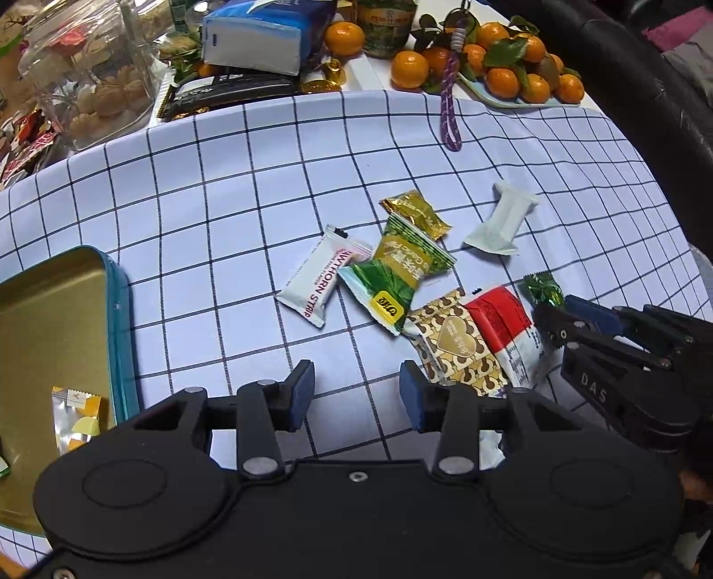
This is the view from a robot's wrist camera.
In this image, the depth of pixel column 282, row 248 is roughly 0.227 meters.
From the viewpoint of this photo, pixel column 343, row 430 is 0.185 meters away.
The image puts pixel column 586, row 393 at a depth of 0.133 meters.
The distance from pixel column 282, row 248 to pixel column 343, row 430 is 0.127 meters.
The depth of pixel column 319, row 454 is 0.179 meters.
